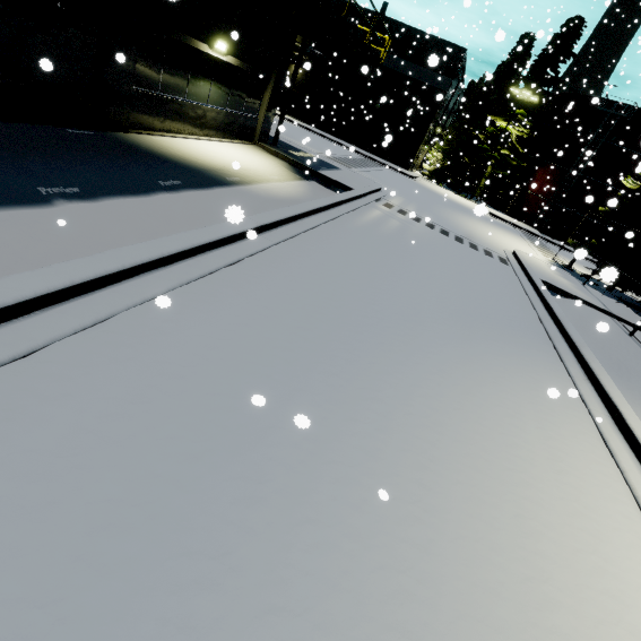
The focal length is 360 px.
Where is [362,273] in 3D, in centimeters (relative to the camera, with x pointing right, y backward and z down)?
(93, -789, -105)

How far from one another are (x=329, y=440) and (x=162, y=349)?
1.96 meters

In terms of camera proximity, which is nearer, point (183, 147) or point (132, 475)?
point (132, 475)

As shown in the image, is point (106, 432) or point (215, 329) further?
point (215, 329)

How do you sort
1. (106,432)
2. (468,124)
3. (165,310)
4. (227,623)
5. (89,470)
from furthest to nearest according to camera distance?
(468,124) → (165,310) → (106,432) → (89,470) → (227,623)

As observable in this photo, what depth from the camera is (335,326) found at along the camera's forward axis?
554cm

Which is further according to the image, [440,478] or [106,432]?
[440,478]

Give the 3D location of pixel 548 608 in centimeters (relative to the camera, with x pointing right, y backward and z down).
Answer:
(189, -304, 237)

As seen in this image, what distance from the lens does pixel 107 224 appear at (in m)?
5.93

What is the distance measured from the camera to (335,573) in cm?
264

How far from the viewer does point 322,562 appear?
8.76ft

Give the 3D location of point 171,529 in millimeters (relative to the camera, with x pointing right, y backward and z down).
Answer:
(-997, -2491, 1397)

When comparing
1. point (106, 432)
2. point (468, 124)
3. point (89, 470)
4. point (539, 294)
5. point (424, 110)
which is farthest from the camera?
point (468, 124)

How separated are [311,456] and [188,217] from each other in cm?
586

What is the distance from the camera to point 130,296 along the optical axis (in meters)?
4.18

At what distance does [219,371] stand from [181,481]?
50.1 inches

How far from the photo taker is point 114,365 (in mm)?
3416

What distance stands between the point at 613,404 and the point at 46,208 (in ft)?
32.6

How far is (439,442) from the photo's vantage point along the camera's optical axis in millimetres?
4214

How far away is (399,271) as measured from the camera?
8926 mm

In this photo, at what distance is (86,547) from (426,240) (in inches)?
511

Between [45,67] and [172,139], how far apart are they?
7293 mm

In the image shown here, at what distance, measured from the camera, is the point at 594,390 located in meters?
7.06
